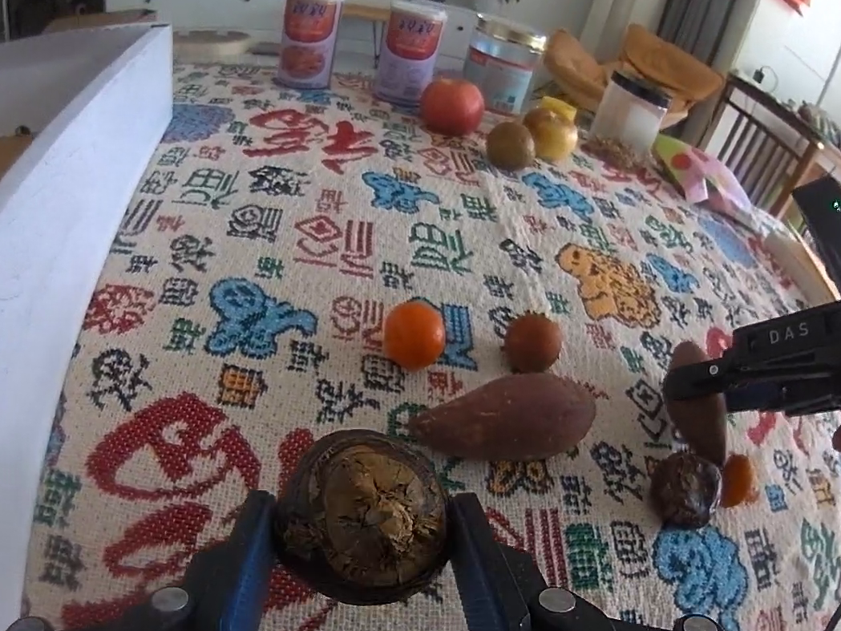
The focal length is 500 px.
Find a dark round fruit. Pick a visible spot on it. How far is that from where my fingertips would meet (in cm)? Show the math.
Where the fingertips would meet: pixel (358, 508), depth ≈ 13.1 cm
Dark round fruit: pixel (362, 518), depth ≈ 9.4 cm
Ahead = object depth − fingertip depth = 9.4 − 13.1 = -3.7 cm
Right of the fingertips ≈ 0.1 cm
Down from the fingertips ≈ -0.8 cm
Straight-line distance = √(ahead² + right² + down²) = √((-3.7)² + 0.1² + (-0.8)²) = 3.8 cm
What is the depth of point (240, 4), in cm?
210.6
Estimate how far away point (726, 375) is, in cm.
18.7
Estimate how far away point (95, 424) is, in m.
0.20
